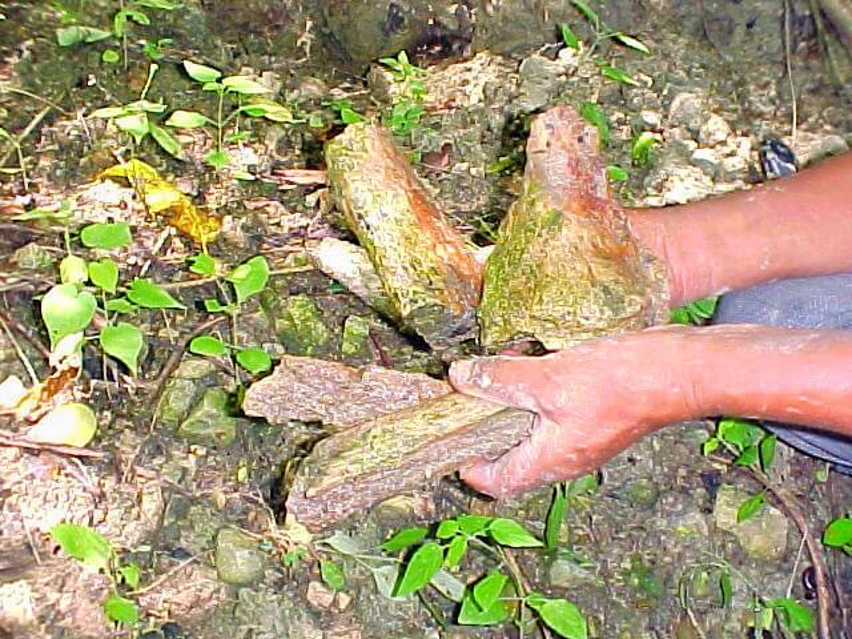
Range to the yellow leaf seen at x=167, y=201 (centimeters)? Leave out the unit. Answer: 121.4
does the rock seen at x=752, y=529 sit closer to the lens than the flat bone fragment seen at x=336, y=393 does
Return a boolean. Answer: False
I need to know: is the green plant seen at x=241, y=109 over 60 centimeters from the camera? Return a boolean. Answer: True
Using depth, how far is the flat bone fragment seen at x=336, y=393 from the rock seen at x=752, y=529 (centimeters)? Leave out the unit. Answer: 36.1
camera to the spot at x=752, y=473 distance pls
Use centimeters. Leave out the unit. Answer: 122.5
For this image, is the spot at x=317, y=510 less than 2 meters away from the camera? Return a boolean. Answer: True
